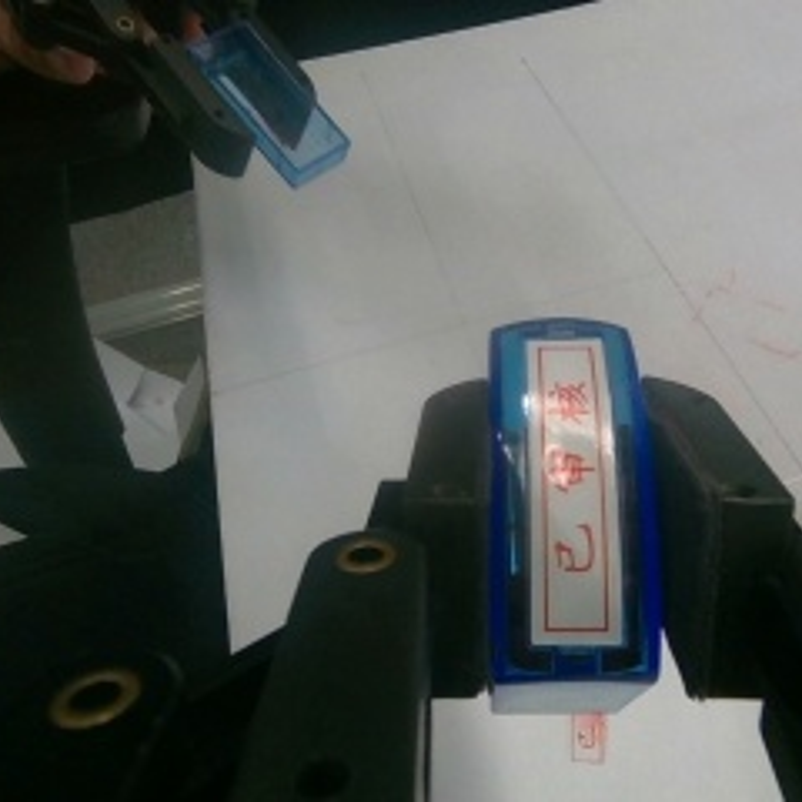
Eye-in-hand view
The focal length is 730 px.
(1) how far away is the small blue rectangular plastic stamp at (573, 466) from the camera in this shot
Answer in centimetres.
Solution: 9.0 cm.
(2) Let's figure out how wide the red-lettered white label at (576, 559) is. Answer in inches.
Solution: 0.4 in.
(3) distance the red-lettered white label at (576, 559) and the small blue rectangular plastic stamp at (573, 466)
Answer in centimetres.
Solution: 1.1 cm.
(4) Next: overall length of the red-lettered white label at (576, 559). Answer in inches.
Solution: 1.5 in.
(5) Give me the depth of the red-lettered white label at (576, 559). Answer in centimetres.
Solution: 8.6 cm.
